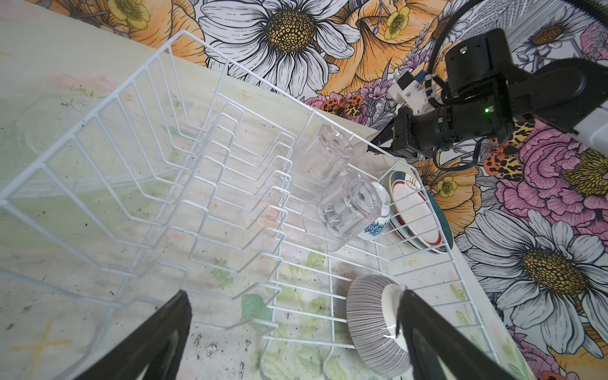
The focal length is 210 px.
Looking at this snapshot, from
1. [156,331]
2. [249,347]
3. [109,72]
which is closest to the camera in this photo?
[156,331]

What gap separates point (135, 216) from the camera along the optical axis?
239 mm

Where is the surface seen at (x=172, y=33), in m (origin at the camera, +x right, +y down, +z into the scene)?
(-0.236, -0.266, 0.405)

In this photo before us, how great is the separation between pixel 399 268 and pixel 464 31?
1.962 ft

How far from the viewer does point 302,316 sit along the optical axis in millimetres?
274

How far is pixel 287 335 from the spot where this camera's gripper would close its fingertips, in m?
0.20

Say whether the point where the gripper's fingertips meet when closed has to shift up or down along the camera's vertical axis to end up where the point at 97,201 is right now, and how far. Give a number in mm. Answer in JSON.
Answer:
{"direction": "up", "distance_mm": 32}

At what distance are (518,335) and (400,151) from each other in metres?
0.59

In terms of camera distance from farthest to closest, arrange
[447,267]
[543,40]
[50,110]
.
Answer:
[543,40], [447,267], [50,110]

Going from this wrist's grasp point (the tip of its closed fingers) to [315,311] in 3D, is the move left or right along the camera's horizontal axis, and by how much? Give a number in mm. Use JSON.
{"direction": "right", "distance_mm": 27}

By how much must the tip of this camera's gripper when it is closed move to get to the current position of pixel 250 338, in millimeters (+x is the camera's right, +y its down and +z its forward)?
(-49, 107, 138)

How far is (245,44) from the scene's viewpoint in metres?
0.45

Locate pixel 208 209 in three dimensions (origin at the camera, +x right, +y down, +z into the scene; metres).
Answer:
(-0.115, 0.032, 0.278)

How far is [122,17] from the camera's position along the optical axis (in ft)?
1.21

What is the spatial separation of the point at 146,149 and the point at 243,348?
0.846ft

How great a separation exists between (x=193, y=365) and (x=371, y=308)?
19.7 cm

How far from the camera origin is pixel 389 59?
1.866 ft

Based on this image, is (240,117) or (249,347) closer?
(249,347)

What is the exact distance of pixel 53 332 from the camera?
0.549ft

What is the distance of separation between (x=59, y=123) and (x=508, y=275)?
94.9 cm

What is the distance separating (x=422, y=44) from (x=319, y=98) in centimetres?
29.3

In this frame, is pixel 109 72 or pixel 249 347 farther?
pixel 109 72

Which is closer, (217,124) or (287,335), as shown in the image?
(287,335)

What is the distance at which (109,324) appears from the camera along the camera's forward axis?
0.18 m

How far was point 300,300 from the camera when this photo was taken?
0.28 metres

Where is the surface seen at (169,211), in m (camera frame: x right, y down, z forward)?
(-0.154, 0.032, 0.260)

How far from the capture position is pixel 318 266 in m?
0.33
